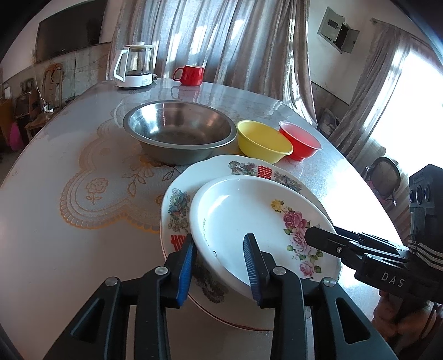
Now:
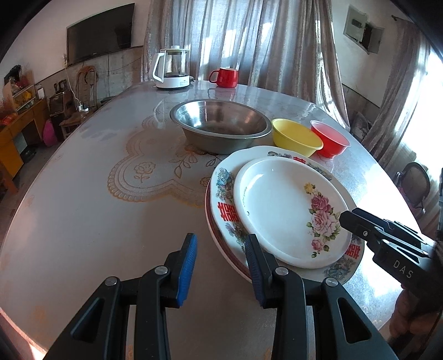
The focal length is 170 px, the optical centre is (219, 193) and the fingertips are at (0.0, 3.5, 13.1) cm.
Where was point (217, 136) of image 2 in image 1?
[172, 147]
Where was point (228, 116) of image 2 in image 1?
[188, 119]
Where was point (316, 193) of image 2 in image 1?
[286, 210]
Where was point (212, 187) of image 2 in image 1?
[164, 216]
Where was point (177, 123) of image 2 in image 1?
[130, 132]
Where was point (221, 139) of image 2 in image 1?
[178, 150]
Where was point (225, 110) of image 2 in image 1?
[186, 113]
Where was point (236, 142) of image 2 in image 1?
[196, 152]
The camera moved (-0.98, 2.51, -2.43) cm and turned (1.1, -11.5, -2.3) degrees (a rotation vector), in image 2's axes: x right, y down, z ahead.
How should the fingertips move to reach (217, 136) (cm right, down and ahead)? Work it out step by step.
Match in image 1: (172, 147)
Lens distortion: small
With the camera's turn undone = (172, 147) rotated by (-1.1, 11.5, 2.3) degrees = (209, 151)
Shift in y = 151 - 136 = 15 px
Pixels from centre = 151 - 193 = -42 px
Depth = (focal length × move down - pixels from centre × move ahead) / shift = (170 × 2.51 - (-42) × (-2.43)) / 15 = (426.7 - 102.06) / 15 = 324.64 / 15 = 21.6 cm
Right of the camera ≈ -0.4 cm
Down from the camera ≈ -7.6 cm
From the fingertips = (right, down, depth) - fingertips = (-0.4, -7.6, 21.6) - (0.0, 3.5, 13.1) = (-0.4, -11.1, 8.5) cm
Between the fingers? no
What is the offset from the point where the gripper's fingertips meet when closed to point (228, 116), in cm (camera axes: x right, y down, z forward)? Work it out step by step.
Match in image 1: (188, 119)
Lens distortion: small
With the camera's turn undone = (188, 119) rotated by (-1.1, 11.5, 2.3) degrees = (225, 123)
Shift in y = 123 - 116 = 7 px, too small to triangulate
Estimated depth ≈ 30.8 cm
Right of the camera ≈ 1.6 cm
Down from the camera ≈ -15.0 cm
From the fingertips = (right, down, depth) - fingertips = (1.6, -15.0, 30.8) - (0.0, 3.5, 13.1) = (1.6, -18.5, 17.7) cm
Between the fingers? no
